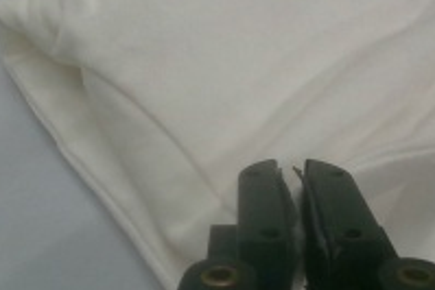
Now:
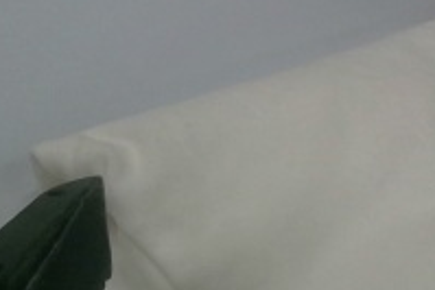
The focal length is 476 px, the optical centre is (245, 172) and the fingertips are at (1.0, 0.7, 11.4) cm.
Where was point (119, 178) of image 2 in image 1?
[75, 16]
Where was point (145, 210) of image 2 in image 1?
[104, 43]
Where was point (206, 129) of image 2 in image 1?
out of view
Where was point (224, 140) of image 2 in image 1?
out of view
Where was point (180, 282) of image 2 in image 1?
[148, 105]
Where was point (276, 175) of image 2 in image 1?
[240, 16]
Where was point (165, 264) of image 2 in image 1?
[130, 90]
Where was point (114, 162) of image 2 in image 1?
[70, 3]
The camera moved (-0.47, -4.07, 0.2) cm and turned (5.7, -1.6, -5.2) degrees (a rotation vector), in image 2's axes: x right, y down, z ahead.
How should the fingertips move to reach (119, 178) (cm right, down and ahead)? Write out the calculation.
Match in image 1: (75, 16)
Lens distortion: small
With the camera's turn undone = (75, 16) rotated by (-5.7, 1.6, 5.2) degrees = (107, 55)
Parallax in y = 55 - 178 = -123 px
Pixels from centre = 55 - 172 = -117 px
Depth = (focal length · move down - pixels from centre · move ahead) / parallax = (476 · (-4.07) - (-117) · 0.2) / (-123) = (-1937.32 - (-23.4)) / (-123) = -1913.92 / (-123) = 15.6 cm
Right of the camera = (x - centre x) · depth / focal length = (119 - 245) · 15.6 / 476 = -4.1 cm
Down from the camera = (y - centre y) · depth / focal length = (178 - 172) · 15.6 / 476 = 0.2 cm
From the fingertips = (right, down, depth) - fingertips = (-4.1, 0.2, 15.6) - (1.0, 0.7, 11.4) = (-5.1, -0.5, 4.2) cm
If I closed now, would that point be between the fingertips? no
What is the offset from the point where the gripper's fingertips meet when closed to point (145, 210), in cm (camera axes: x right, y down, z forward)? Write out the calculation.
Match in image 1: (104, 43)
Lens distortion: small
With the camera's turn undone = (104, 43) rotated by (-5.7, 1.6, 5.2) degrees = (131, 82)
Parallax in y = 82 - 210 = -128 px
Pixels from centre = 82 - 172 = -90 px
Depth = (focal length · move down - pixels from centre · move ahead) / parallax = (476 · (-4.07) - (-90) · 0.2) / (-128) = (-1937.32 - (-18)) / (-128) = -1919.32 / (-128) = 15.0 cm
Right of the camera = (x - centre x) · depth / focal length = (145 - 245) · 15.0 / 476 = -3.2 cm
Down from the camera = (y - centre y) · depth / focal length = (210 - 172) · 15.0 / 476 = 1.2 cm
From the fingertips = (right, down, depth) - fingertips = (-3.2, 1.2, 15.0) - (1.0, 0.7, 11.4) = (-4.2, 0.5, 3.6) cm
If I closed now, would that point be between the fingertips? no
